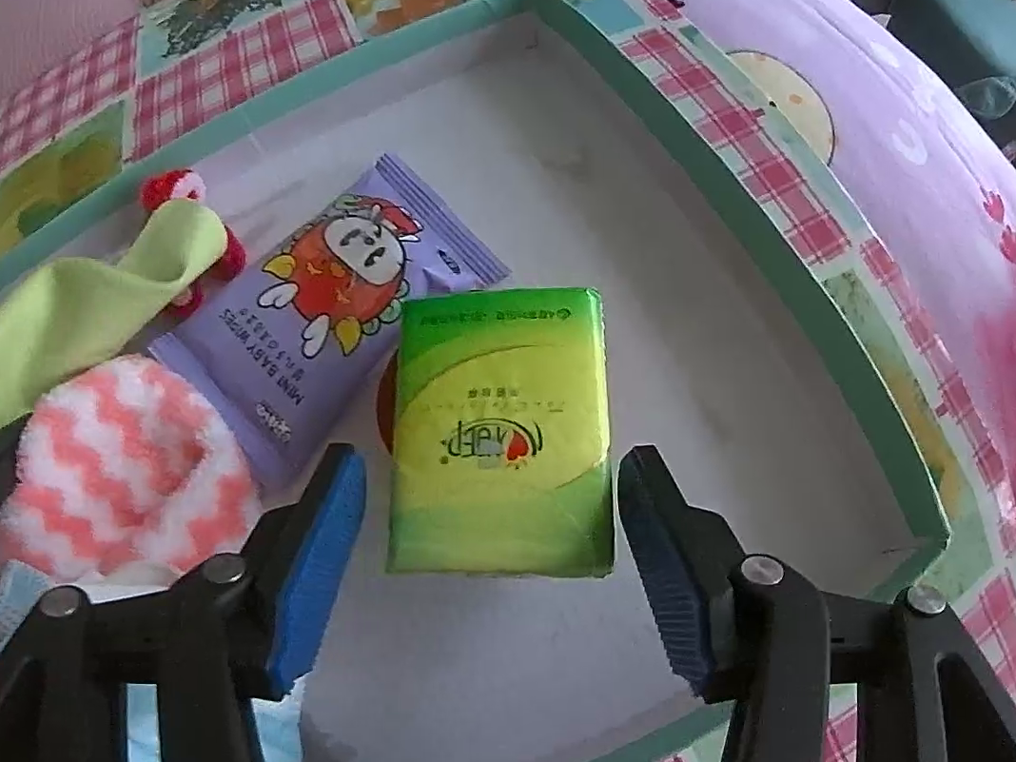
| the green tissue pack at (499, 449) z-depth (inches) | 4 |
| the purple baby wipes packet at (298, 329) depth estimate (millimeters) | 160 |
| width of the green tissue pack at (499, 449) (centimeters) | 4 |
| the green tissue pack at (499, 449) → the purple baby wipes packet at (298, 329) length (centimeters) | 8 |
